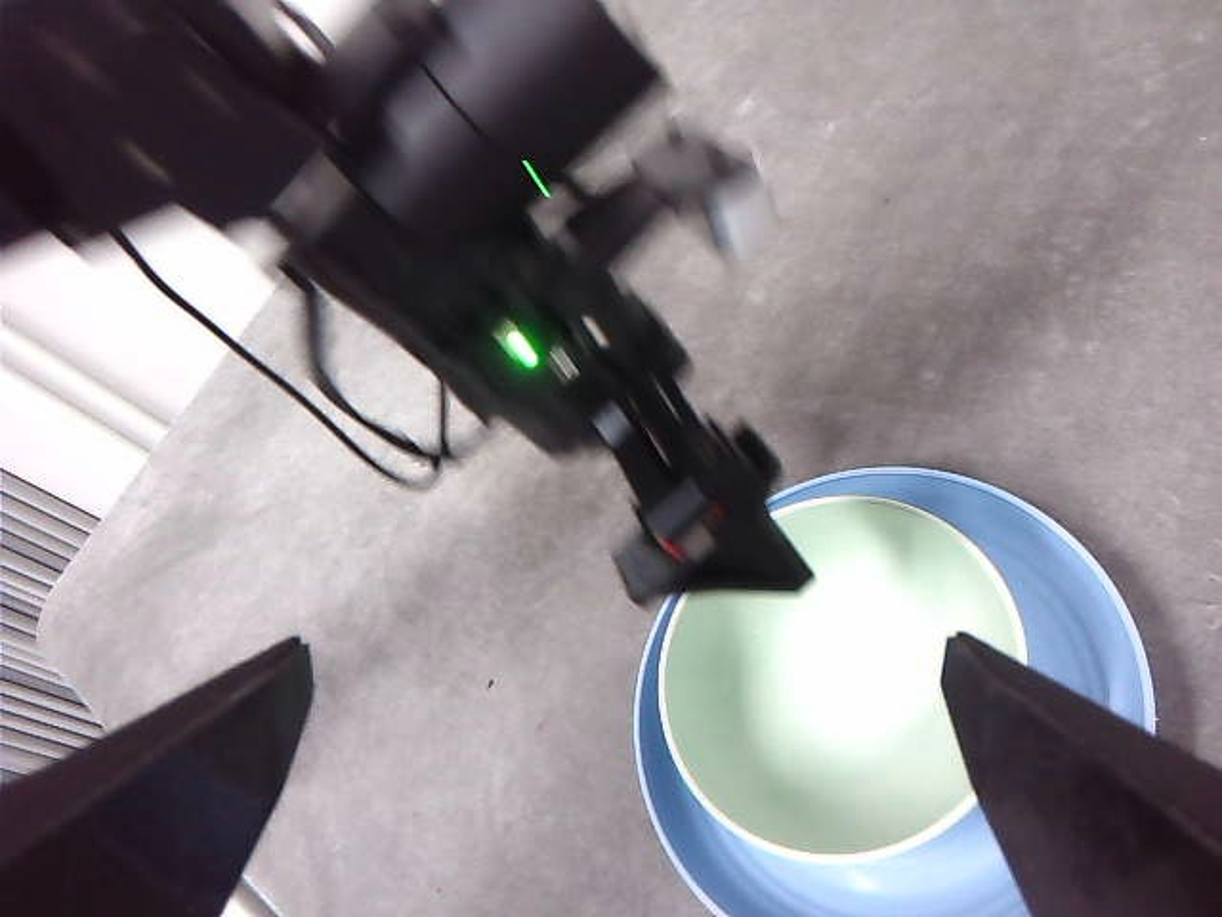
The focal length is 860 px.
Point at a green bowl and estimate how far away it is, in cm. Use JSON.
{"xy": [808, 730], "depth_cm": 35.4}
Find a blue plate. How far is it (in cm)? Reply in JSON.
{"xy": [1083, 644], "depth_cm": 32.2}
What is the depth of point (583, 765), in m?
0.406
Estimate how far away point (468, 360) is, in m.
0.248
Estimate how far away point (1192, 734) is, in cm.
30.1
